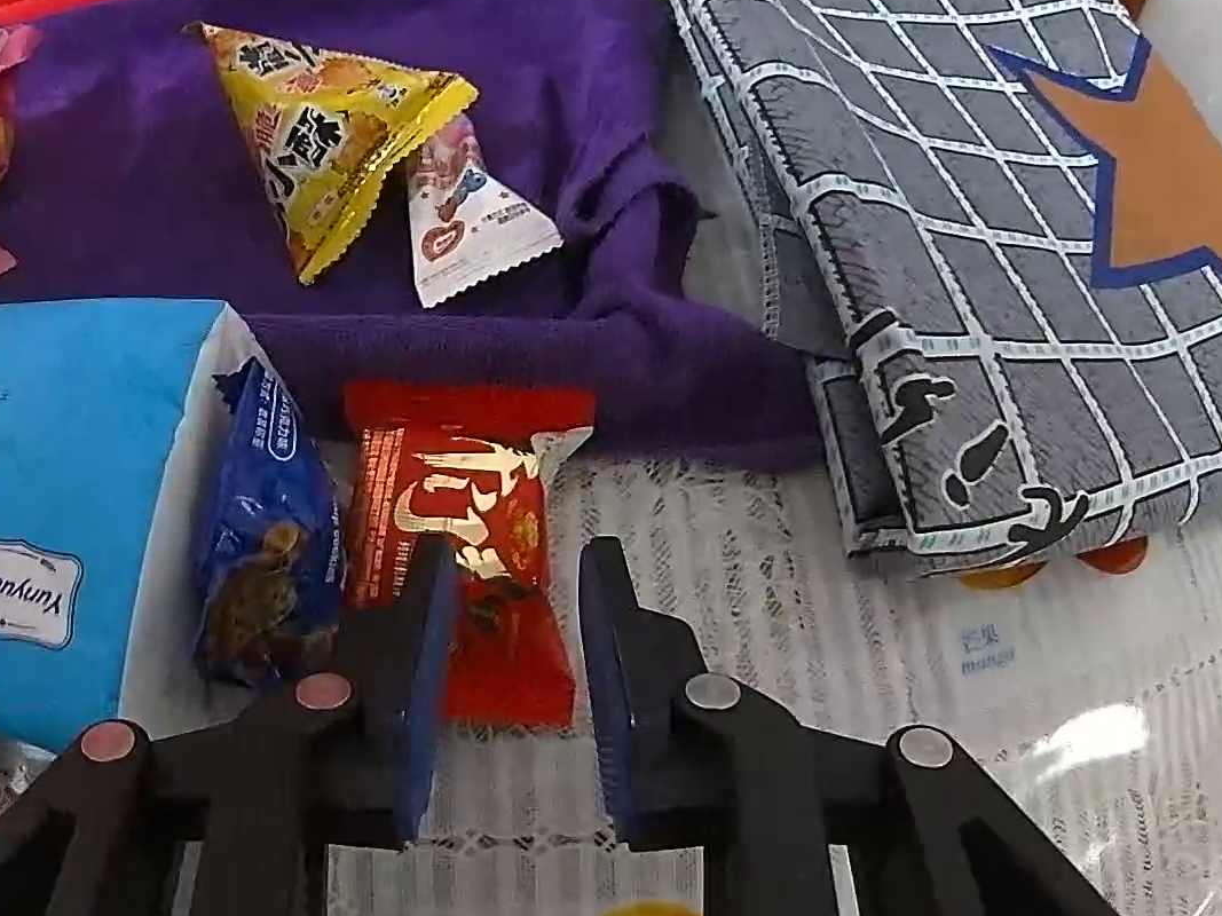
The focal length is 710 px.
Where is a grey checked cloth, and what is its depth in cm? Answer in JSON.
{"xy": [1015, 401], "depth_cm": 12.9}
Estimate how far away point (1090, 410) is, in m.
0.134
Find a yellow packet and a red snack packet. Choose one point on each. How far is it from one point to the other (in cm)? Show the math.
Yellow packet: at (328, 123), depth: about 17.8 cm
Red snack packet: at (460, 464), depth: about 14.1 cm
Gap across the image: about 9.5 cm
Depth gap = 17.8 - 14.1 = 3.7 cm
Total distance = sqrt(gap across the image^2 + depth gap^2) = sqrt(9.5^2 + 3.7^2) = 10.2 cm
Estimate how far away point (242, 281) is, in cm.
19.5
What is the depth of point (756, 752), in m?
0.065
